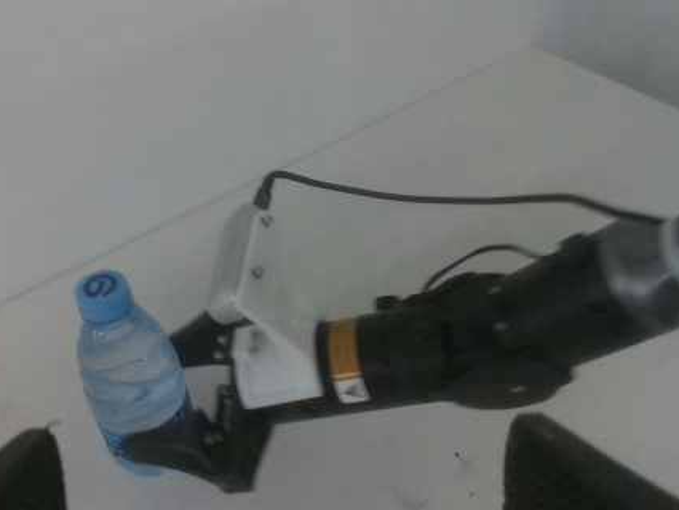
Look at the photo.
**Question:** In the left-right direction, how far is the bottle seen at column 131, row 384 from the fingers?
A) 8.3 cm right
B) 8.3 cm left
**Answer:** B

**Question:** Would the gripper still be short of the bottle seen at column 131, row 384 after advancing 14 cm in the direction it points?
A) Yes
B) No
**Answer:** A

